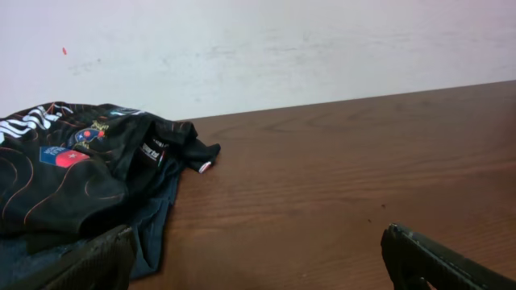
[request] What depth would a depth sensor at the camera report for the dark blue garment at (20, 264), in inches? Round it. Say it as you would aloud.
[reply] nine inches
[request] Sideways, where's the dark blue garment at (20, 264) compared to the fingertips, in inches? Round it. Say it as you would aloud.
[reply] left eight inches
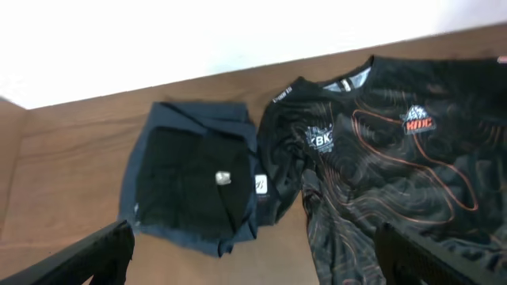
[request] What depth would a depth sensor at the camera report for the white label at (261, 178), in inches? Round it. Say it as you would aloud.
[reply] twenty-one inches
